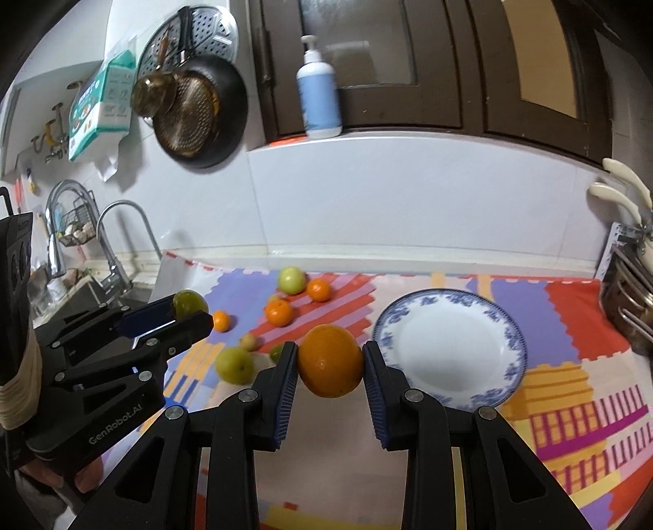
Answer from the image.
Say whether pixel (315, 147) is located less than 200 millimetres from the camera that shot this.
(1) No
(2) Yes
1

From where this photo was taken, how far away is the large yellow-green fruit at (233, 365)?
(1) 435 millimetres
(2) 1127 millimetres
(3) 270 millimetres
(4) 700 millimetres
3

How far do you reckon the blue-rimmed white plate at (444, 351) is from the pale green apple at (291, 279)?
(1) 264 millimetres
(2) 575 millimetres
1

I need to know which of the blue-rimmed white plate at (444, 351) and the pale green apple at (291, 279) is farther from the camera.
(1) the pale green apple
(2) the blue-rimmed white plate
1

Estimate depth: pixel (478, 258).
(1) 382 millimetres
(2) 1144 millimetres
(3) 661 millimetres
1

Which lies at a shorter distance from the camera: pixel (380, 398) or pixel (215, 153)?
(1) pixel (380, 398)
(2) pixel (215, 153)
1

